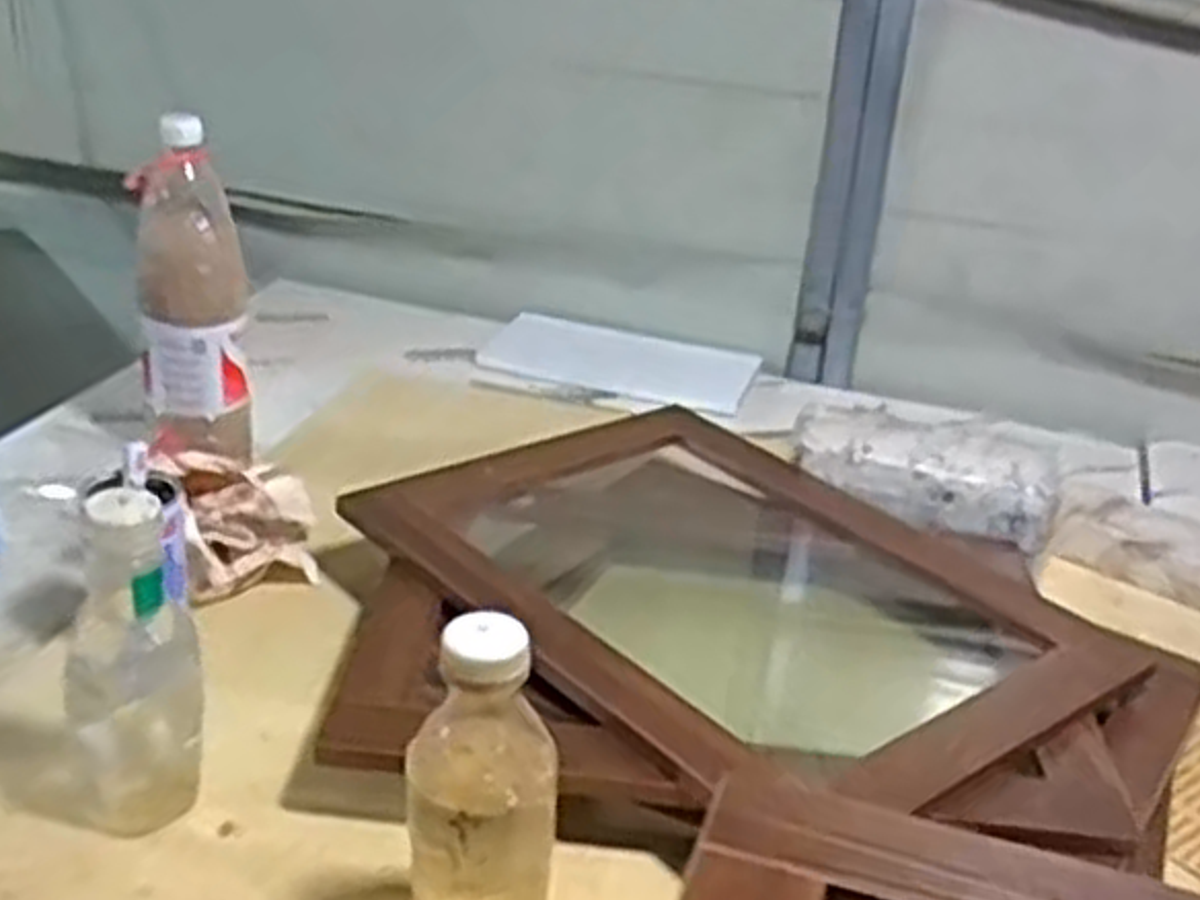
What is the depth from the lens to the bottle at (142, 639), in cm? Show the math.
Opposite edges: (133, 486), (133, 835)
Physical span parallel to the image plane ≈ 19.2 cm
Span in the image = 835 - 486 = 349 px
Focal length ≈ 1370 px
Distance from the camera = focal length × physical span / span in the image = 1370 × 19.2 / 349 = 75.4 cm
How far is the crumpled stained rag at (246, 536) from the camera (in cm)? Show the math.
Opposite edges: (153, 455), (318, 581)
Physical span parallel to the image plane ≈ 15.8 cm
Span in the image = √((318 - 153)² + (581 - 455)²) = 208 px
Distance from the camera = focal length × physical span / span in the image = 1370 × 15.8 / 208 = 104.1 cm
